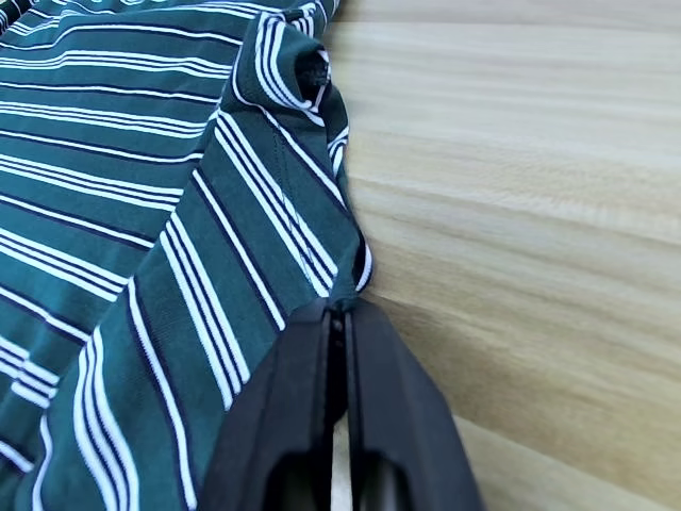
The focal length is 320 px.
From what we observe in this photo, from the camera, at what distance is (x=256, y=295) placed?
0.12 meters

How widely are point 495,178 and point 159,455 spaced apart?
6.04 inches

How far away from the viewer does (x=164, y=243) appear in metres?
0.14

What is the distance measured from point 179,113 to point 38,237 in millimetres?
101

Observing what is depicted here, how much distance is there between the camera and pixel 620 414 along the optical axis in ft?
0.28

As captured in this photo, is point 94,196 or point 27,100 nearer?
point 94,196

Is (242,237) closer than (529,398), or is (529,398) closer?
(529,398)

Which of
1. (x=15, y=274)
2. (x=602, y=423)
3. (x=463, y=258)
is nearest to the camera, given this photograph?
(x=602, y=423)

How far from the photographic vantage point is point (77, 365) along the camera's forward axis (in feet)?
0.44

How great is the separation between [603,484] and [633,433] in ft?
0.05

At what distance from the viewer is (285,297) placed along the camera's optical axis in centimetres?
11.9

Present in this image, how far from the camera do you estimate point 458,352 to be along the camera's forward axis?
102mm

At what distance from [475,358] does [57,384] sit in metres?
0.16

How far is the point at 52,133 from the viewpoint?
21.0 cm

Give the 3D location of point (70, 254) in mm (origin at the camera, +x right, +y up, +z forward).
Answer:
(-133, 10, 159)

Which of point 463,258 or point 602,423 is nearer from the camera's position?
point 602,423

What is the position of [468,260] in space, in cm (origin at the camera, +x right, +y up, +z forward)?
(4.5, 0.5, 11.2)

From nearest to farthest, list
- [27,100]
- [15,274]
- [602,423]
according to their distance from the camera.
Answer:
1. [602,423]
2. [15,274]
3. [27,100]

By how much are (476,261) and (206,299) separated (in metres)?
0.10

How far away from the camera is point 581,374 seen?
3.55 inches

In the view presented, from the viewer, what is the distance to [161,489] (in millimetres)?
106

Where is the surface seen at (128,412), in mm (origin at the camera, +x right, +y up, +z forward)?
(-76, -49, 115)

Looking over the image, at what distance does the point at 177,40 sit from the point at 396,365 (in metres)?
0.24
